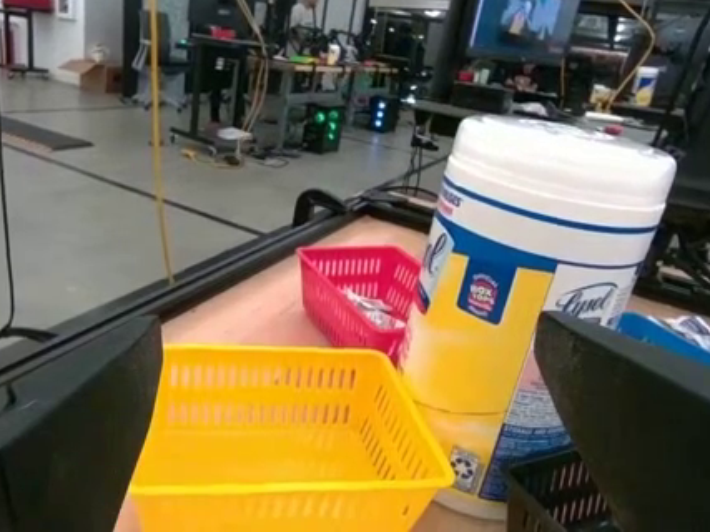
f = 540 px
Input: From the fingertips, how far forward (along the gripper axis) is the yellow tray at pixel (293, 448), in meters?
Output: Around 0.172 meters forward.
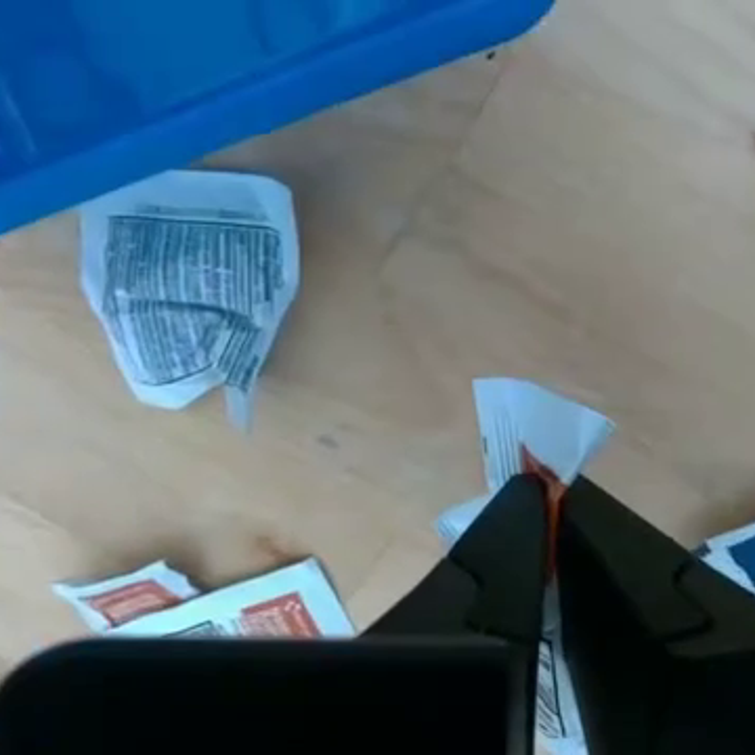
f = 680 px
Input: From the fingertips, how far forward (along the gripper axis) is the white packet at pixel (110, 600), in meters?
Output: Around 0.036 meters forward.
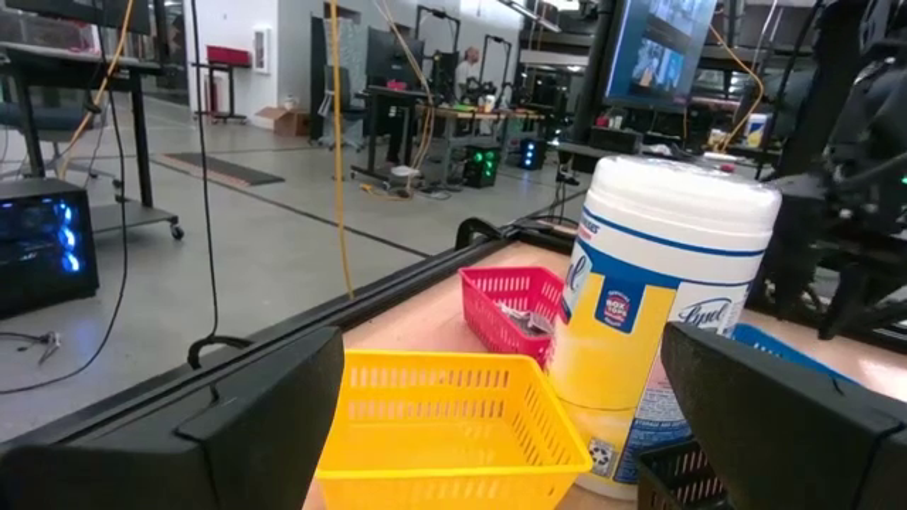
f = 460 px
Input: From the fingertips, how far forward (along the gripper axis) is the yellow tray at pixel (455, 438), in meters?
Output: Around 0.168 meters forward.
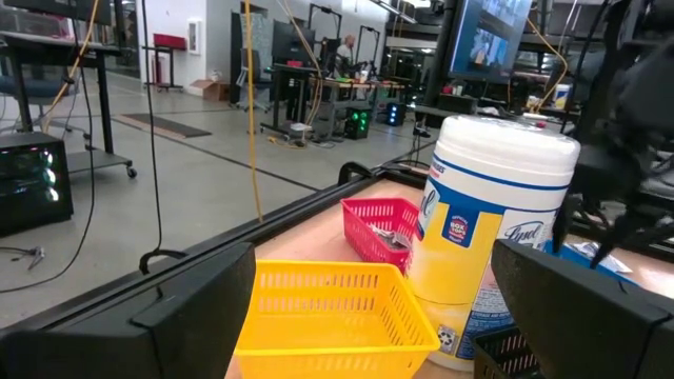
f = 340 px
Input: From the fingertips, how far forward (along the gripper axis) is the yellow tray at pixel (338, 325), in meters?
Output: Around 0.172 meters forward.
